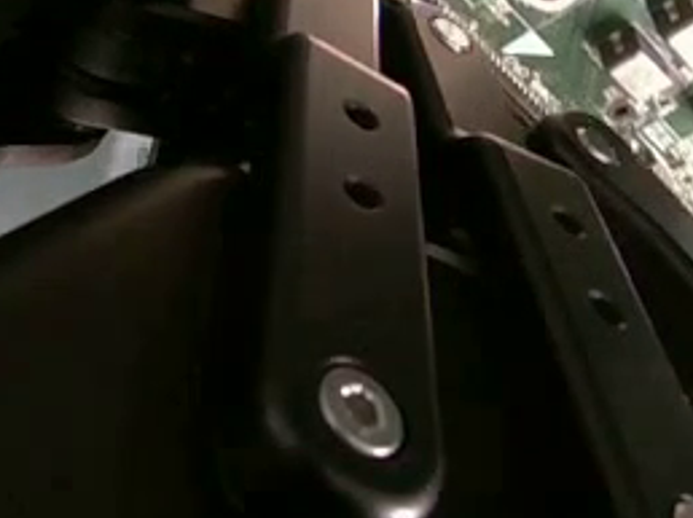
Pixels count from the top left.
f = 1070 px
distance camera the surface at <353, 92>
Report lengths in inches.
3.9 inches
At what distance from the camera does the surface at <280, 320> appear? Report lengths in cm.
7.3 centimeters
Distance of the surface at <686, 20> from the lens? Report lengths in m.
0.178 meters
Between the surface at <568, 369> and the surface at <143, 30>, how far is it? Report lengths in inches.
2.1 inches
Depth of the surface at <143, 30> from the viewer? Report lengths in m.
0.109 meters
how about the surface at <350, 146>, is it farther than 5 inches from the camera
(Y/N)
N
